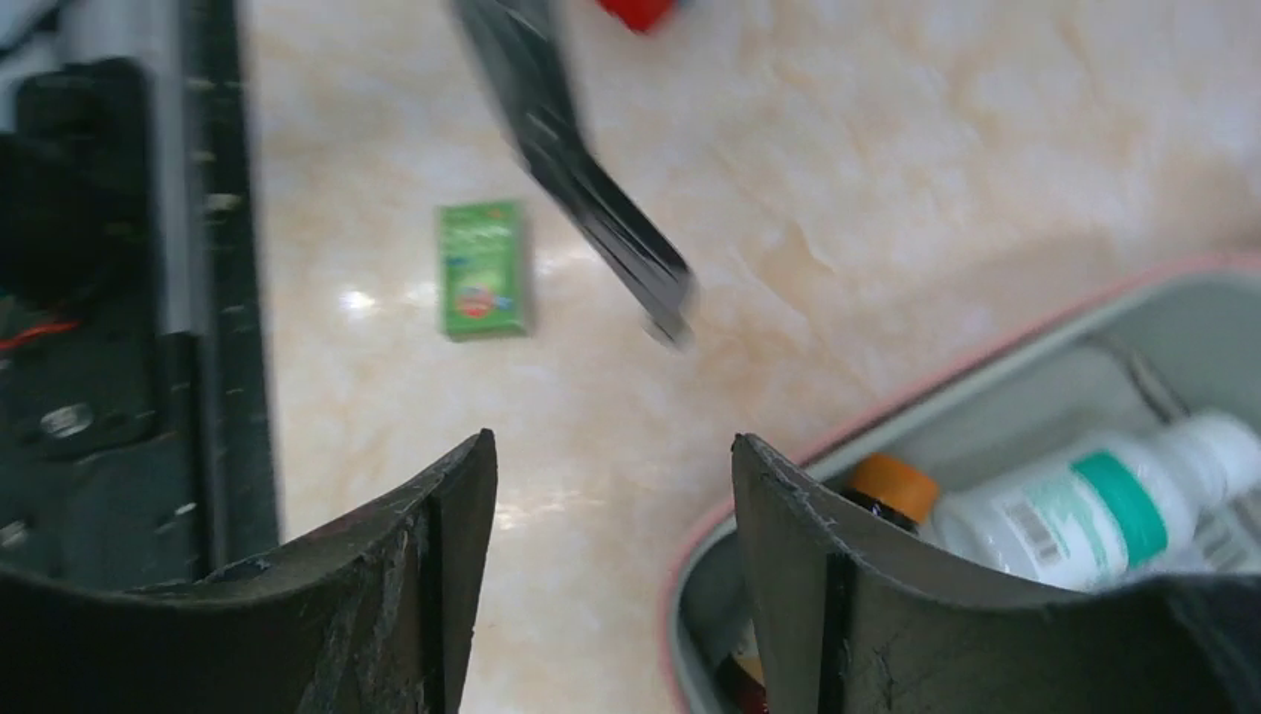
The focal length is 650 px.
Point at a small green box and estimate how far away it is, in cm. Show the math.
Pixel: (482, 269)
Edge pixels: (480, 202), (487, 336)
Apparent size = √((487 - 480)² + (336 - 202)²) = 134 px
True size ≈ 6.0 cm
Depth = focal length × true size / apparent size = 650 × 6.0 / 134 = 29.1 cm
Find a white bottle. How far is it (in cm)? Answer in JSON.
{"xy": [1104, 506], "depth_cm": 20.7}
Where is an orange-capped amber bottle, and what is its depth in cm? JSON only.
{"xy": [889, 487], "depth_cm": 22.2}
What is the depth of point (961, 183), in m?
0.283
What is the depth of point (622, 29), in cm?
31.3
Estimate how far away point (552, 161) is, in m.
0.117
